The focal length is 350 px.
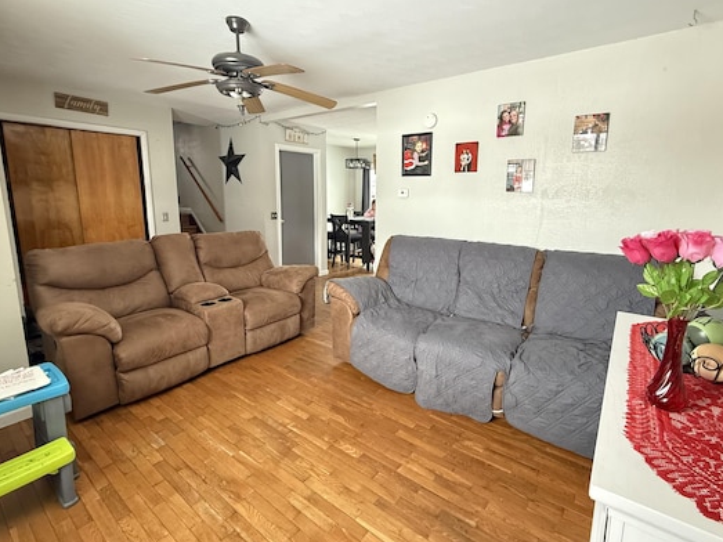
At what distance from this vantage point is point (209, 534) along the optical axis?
58.2 inches

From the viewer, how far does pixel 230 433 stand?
2.06 meters

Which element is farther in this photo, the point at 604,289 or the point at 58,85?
the point at 58,85

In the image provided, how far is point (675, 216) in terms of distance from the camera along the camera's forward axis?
2.17m

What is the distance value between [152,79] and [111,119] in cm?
104

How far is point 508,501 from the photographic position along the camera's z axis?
5.25 feet

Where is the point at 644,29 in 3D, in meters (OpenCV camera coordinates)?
(1.71, -1.46, 1.99)

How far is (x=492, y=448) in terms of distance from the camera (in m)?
1.93

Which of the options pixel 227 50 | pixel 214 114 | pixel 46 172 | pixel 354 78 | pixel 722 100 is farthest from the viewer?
pixel 214 114

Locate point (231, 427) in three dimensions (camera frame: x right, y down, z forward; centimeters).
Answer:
(-74, 89, 211)

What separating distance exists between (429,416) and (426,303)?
884mm

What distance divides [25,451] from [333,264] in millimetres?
4689

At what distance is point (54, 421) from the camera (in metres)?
1.63

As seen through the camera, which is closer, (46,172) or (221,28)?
(221,28)

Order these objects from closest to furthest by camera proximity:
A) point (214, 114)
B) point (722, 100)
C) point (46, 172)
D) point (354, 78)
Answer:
1. point (722, 100)
2. point (354, 78)
3. point (46, 172)
4. point (214, 114)

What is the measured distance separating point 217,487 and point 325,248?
166 inches

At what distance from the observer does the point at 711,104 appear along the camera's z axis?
196 centimetres

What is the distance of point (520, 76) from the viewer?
2.57 metres

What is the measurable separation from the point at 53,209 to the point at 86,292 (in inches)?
71.6

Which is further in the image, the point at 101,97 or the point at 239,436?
the point at 101,97

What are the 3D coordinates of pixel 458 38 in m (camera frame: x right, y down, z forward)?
(0.62, -1.50, 2.16)

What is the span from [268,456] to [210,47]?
2.59 meters

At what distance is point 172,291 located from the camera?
9.71 ft
